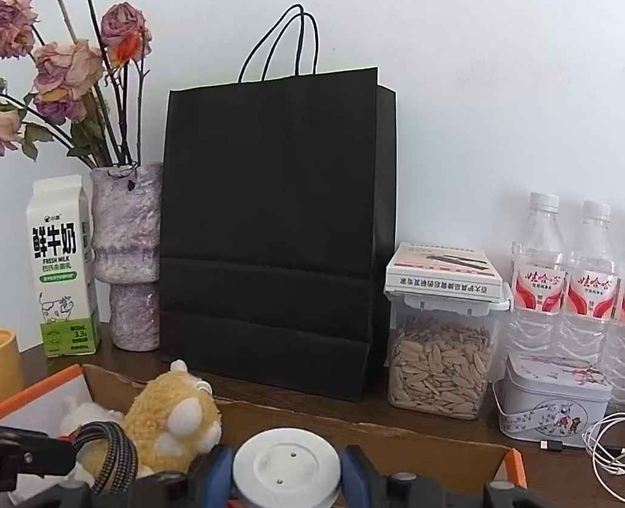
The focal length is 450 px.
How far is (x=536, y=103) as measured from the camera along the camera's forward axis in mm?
449

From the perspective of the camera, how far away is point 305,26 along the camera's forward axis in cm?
51.4

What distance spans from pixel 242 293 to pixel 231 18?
1.262 ft

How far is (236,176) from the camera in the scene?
1.537ft

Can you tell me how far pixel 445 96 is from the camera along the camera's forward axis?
1.591 ft

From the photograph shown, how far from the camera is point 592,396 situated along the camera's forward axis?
34.1 cm

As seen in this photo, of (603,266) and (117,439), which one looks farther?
(603,266)

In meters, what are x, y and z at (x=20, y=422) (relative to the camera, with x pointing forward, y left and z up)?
(0.253, 0.207, -0.110)

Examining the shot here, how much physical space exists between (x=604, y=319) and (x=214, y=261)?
0.428 meters

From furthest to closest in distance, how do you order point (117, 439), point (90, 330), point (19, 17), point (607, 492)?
point (90, 330)
point (19, 17)
point (607, 492)
point (117, 439)

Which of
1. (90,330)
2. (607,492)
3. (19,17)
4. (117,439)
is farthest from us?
(90,330)

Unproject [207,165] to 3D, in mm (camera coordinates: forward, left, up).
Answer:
(480, 112, 100)

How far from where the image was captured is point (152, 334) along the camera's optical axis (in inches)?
21.60

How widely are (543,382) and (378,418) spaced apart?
161mm

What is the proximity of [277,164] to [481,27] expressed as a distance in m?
0.297

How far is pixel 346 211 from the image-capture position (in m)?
0.423

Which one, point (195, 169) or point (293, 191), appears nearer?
point (293, 191)

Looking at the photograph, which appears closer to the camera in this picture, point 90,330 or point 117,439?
point 117,439

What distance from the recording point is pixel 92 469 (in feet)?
0.726

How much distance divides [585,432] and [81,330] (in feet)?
1.934

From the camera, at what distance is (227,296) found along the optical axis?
0.483 meters

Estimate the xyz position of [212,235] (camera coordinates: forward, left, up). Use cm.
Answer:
(48.4, 10.8, 2.2)

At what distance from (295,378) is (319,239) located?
0.482 ft
